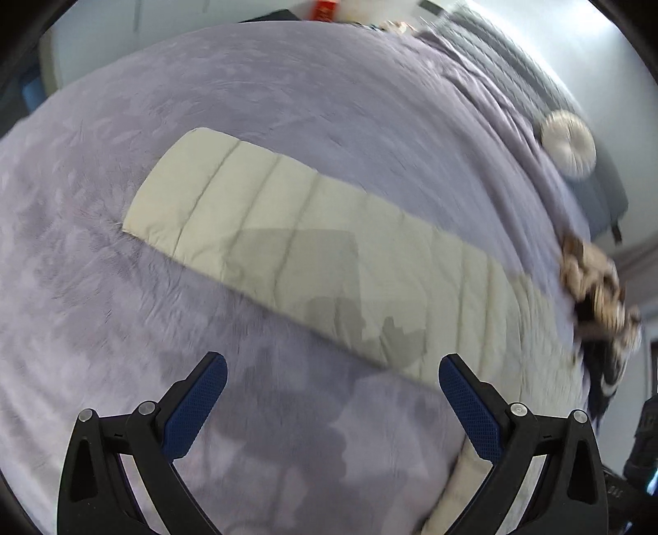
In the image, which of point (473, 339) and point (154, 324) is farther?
point (473, 339)

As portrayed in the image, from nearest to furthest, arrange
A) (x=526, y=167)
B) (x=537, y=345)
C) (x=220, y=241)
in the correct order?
(x=220, y=241) < (x=537, y=345) < (x=526, y=167)

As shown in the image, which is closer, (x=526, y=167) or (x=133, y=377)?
(x=133, y=377)

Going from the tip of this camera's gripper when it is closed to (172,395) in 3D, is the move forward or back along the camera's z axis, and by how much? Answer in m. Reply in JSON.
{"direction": "back", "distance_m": 0.060}

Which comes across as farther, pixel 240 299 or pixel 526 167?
pixel 526 167

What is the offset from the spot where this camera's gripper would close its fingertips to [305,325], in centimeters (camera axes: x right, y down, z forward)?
(-1.6, -0.4, 3.9)

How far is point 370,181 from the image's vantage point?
0.24 m

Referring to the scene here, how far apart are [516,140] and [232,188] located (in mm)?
965

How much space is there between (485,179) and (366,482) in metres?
0.50

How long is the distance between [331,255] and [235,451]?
0.502 ft

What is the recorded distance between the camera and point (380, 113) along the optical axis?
0.32m

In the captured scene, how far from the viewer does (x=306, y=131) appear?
0.23m

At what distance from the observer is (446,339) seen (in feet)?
0.69

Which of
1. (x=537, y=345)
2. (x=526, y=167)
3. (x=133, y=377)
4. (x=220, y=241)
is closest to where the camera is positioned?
(x=133, y=377)

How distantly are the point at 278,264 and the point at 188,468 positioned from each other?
0.495ft

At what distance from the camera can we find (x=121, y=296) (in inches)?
4.83

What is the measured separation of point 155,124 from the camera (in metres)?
0.17

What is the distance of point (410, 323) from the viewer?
0.20 m

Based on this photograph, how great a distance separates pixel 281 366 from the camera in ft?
0.51

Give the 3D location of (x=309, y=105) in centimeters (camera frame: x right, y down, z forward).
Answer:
(-2.4, -21.0, 25.3)

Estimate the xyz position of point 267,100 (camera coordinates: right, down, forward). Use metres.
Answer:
(-0.070, -0.203, 0.229)

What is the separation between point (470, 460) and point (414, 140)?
16.25 inches

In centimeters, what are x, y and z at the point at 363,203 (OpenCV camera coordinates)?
(3.1, -7.1, 22.4)

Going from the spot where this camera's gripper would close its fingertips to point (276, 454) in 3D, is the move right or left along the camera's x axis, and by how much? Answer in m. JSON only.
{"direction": "left", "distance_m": 0.033}

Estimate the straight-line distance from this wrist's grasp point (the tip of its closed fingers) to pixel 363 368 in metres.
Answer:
0.06

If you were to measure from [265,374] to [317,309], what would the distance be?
0.06m

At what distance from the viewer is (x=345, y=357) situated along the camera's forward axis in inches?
6.84
